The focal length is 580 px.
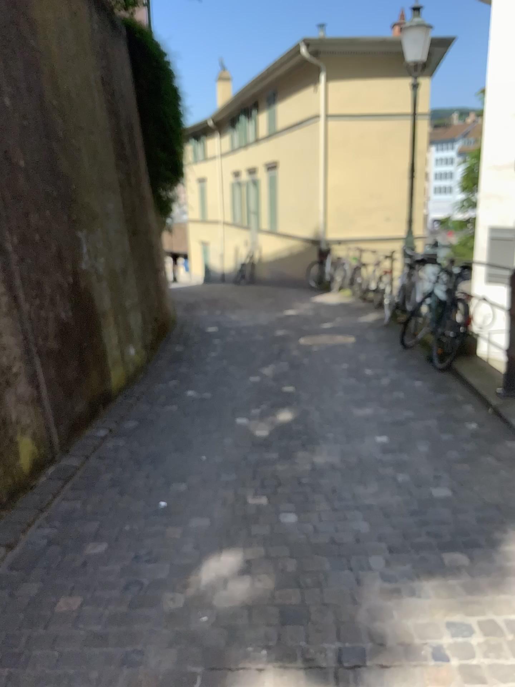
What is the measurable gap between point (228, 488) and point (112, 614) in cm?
108

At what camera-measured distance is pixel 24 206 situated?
11.2 feet

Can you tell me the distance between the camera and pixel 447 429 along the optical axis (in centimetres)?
381

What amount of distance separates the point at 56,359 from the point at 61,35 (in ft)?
9.31

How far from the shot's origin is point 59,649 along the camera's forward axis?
6.50 feet

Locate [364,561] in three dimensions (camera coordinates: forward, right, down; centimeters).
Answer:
(238, 44, 90)

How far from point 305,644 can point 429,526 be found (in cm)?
93

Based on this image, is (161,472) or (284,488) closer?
(284,488)

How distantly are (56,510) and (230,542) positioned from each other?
99 centimetres

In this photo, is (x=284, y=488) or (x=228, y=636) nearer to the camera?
(x=228, y=636)

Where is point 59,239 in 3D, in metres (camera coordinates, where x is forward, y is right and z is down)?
(3.95, -1.36, -0.70)

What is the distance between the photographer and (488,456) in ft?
11.0

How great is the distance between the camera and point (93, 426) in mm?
4191

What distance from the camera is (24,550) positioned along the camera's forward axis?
262 cm

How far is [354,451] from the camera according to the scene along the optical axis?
3.56m

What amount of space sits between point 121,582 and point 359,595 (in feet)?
3.10

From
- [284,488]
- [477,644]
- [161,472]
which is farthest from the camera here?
[161,472]

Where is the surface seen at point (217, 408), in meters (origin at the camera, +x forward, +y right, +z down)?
(4.61, -0.33, 0.53)

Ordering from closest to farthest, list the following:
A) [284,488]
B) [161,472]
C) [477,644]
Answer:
[477,644] < [284,488] < [161,472]

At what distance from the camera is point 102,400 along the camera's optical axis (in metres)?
4.60

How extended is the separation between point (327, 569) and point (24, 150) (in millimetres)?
2898

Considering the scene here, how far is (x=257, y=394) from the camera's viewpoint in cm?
494

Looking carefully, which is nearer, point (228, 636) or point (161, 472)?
point (228, 636)
